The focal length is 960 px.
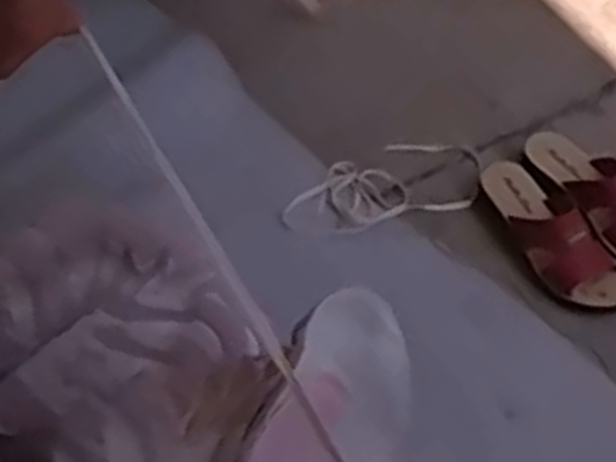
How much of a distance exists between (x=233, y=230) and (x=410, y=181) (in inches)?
9.24

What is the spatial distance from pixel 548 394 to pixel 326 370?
0.428m

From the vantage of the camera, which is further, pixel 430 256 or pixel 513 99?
pixel 513 99

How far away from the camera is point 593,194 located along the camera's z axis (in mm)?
1160

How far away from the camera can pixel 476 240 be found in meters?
1.178

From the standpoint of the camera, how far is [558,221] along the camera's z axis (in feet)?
3.636

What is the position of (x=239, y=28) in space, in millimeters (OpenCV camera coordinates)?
(-100, -294, 1399)

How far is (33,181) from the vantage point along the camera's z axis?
1.220 meters

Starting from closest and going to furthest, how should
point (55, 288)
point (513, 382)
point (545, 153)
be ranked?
point (55, 288)
point (513, 382)
point (545, 153)

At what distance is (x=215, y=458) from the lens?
70.1 cm

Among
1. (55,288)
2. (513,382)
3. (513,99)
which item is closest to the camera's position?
(55,288)

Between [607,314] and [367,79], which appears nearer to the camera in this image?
[607,314]

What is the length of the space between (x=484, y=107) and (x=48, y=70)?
22.65 inches

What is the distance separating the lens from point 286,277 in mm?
1147

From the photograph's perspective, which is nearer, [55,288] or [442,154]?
[55,288]

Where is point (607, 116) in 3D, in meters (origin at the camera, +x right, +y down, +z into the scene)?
(0.397, -0.152, 1.293)

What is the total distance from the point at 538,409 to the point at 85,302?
497 mm

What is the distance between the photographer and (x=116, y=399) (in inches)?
29.26

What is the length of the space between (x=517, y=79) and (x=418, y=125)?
6.49 inches

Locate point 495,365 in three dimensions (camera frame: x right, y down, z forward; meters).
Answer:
(0.209, 0.150, 1.088)

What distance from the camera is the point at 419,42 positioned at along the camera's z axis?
1.383 meters

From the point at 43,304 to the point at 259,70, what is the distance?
54.3 centimetres

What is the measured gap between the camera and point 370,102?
1321 mm
